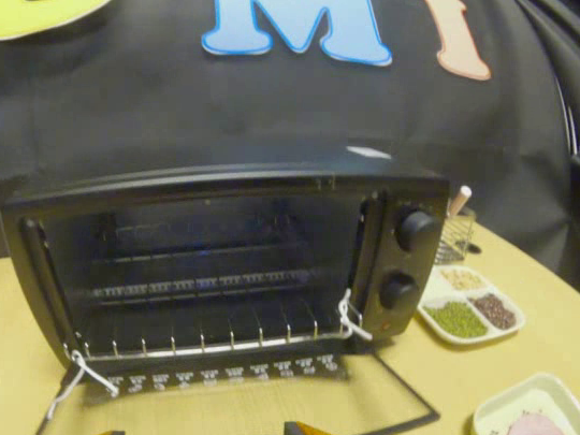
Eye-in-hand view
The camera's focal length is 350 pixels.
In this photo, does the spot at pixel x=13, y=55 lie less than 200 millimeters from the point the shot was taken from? no
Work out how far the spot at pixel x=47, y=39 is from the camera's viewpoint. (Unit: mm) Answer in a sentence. The distance between the lens and the spot at pixel x=47, y=39 is 362 millimeters.
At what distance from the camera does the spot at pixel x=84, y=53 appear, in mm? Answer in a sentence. The distance between the lens and the spot at pixel x=84, y=53 is 397 millimeters.
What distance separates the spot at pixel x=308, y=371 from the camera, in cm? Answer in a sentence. From the viewpoint of this photo, the spot at pixel x=308, y=371 is 25.7 centimeters away.
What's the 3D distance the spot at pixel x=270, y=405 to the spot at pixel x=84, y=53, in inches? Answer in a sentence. Measured point to point, the spot at pixel x=270, y=405 and the spot at pixel x=84, y=53 are 22.0 inches apart.
